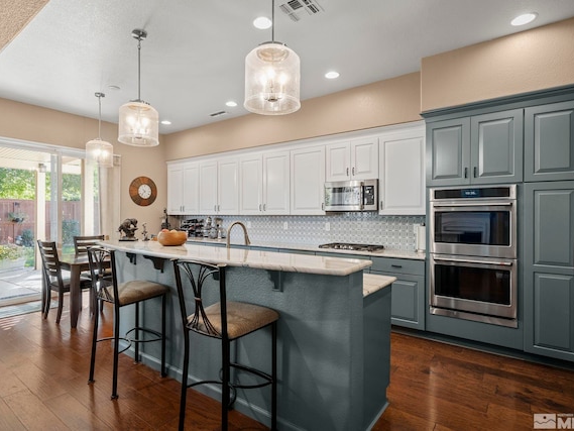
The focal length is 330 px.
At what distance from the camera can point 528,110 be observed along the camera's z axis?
308 centimetres

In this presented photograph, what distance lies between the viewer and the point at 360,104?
427 cm

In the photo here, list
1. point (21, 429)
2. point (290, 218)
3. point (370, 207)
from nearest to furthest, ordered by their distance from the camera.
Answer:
point (21, 429) → point (370, 207) → point (290, 218)

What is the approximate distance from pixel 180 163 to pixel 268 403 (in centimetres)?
529

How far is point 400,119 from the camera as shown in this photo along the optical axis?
3959 millimetres

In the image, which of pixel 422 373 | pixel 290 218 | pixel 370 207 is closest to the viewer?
pixel 422 373

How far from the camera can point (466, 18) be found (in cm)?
287

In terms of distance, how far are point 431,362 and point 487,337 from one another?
66 cm

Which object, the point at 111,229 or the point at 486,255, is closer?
the point at 486,255

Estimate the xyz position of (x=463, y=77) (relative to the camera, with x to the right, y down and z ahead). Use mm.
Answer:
(1731, -1360, 3345)

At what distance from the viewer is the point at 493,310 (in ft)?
10.5

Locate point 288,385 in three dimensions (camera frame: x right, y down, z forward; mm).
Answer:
(4, 1023, 2004)

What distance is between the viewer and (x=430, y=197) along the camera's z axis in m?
3.53

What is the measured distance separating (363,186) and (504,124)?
5.09 ft

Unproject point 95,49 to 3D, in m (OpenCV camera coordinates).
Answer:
(-1.90, -1.64, 3.20)

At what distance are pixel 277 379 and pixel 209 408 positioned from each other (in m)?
0.61

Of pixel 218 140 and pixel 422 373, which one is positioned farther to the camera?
pixel 218 140

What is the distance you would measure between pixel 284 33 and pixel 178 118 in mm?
3172

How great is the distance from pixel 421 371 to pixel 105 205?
5.33 m

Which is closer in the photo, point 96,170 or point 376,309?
point 376,309

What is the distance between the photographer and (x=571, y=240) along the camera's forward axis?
2920 mm

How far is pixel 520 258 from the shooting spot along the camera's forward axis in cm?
311

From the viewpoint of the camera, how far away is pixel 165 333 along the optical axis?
8.84ft
